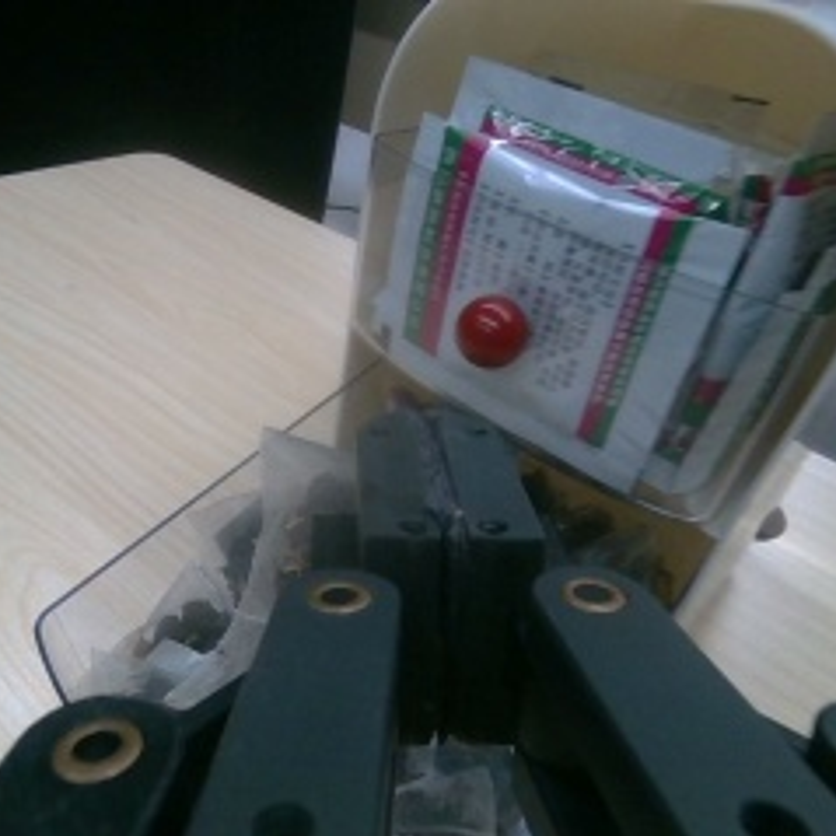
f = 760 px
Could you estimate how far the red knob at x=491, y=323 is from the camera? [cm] 17.6 centimeters.
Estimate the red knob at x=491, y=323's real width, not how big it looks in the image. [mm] About 16 millimeters, judging by the image.
